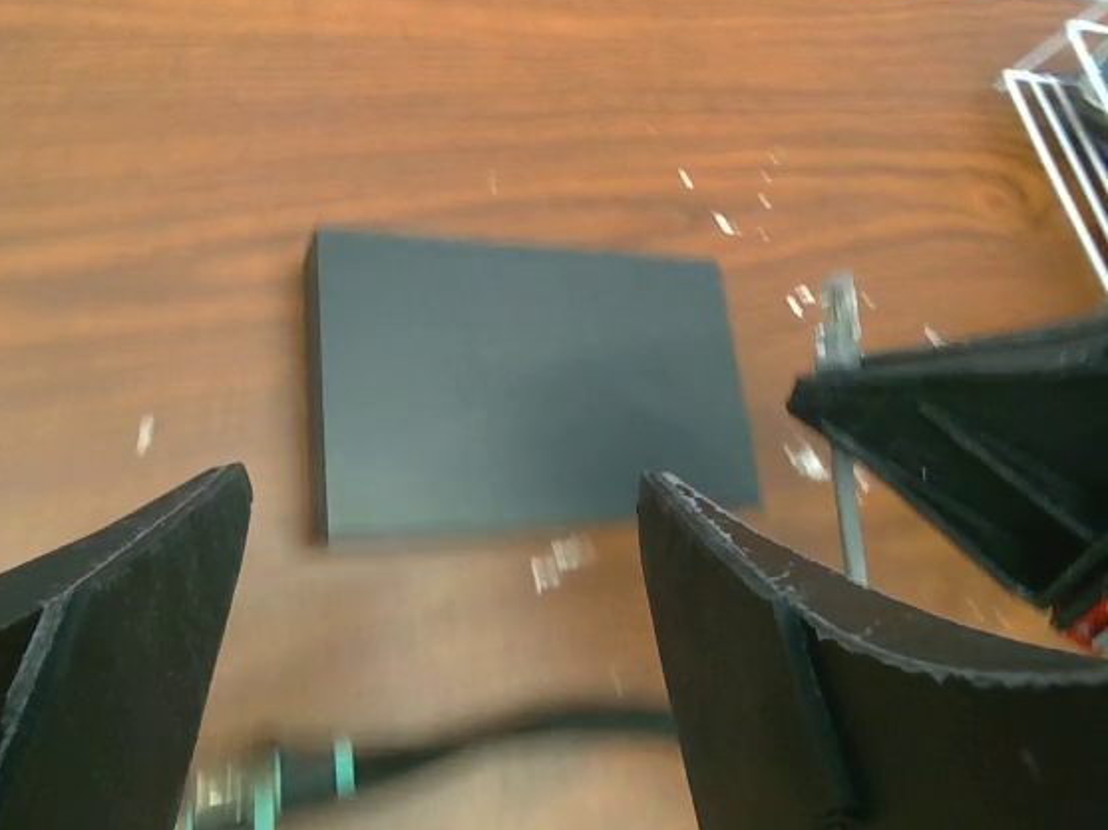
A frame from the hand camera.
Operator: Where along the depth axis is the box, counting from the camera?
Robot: about 258 millimetres
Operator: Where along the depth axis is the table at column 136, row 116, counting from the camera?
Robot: about 261 millimetres
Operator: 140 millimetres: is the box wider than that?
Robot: nope
